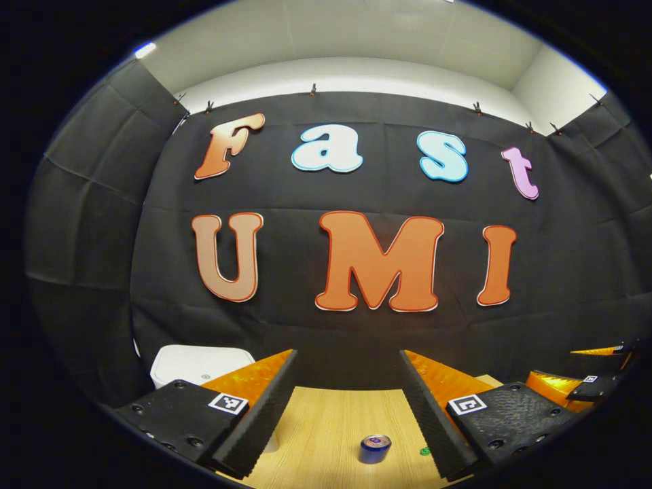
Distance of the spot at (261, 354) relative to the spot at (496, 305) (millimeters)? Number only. 877
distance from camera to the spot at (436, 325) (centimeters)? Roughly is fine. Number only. 60
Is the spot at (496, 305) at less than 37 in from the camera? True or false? true
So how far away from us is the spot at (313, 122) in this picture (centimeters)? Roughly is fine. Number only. 77
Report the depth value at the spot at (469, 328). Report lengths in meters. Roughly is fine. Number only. 0.58
